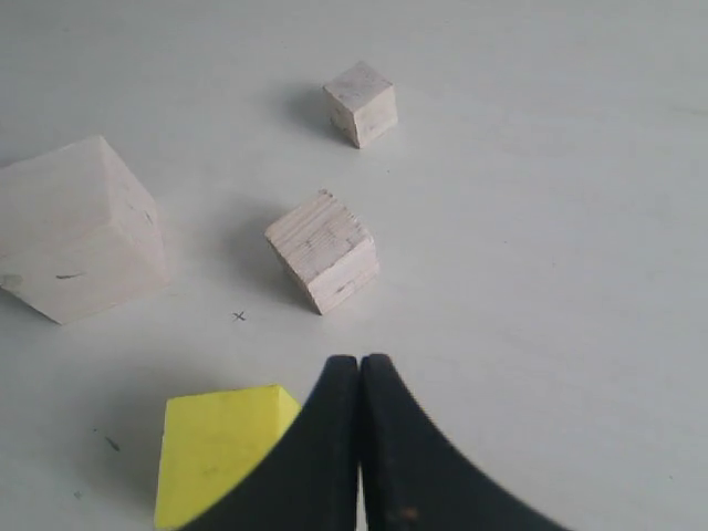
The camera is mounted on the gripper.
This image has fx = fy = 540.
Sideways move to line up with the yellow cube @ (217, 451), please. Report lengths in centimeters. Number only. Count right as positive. -6.5
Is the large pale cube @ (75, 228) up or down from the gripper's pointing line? down
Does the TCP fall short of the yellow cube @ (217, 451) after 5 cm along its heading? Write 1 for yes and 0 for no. 1
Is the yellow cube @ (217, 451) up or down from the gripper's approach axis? down
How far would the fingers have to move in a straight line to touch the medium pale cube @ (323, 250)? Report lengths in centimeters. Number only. 20.7
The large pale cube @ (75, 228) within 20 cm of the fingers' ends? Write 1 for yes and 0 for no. 0
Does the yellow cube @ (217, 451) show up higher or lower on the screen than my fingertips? lower
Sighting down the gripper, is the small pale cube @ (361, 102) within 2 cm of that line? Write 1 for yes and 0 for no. 0
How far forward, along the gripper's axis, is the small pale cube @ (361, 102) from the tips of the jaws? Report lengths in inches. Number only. 12.0
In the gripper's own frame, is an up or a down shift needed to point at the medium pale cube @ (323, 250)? down
